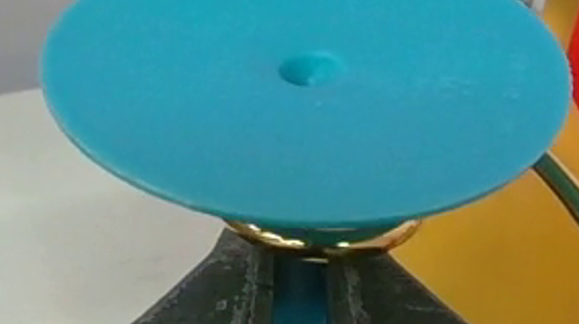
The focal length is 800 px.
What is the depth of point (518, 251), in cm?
22.4
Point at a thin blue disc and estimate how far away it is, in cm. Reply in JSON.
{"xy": [270, 82], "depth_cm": 10.9}
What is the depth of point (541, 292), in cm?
22.7
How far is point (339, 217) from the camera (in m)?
0.090
